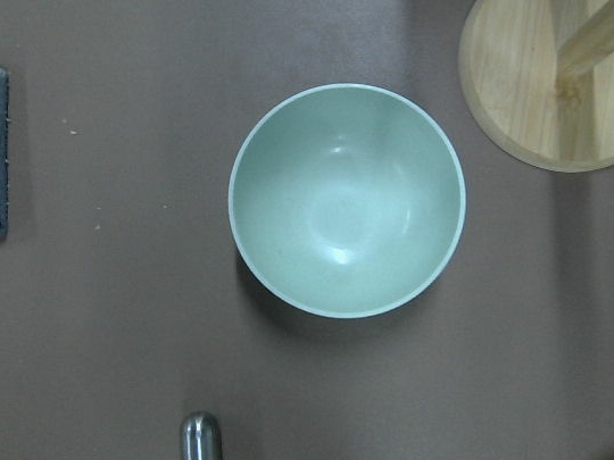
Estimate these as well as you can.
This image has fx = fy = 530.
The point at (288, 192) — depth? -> Approximately 34.4 centimetres
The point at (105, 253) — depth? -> Approximately 35.9 centimetres
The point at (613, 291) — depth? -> Approximately 34.0 centimetres
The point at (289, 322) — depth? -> Approximately 35.0 centimetres
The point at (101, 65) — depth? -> Approximately 36.9 centimetres
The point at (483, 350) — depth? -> Approximately 34.2 centimetres
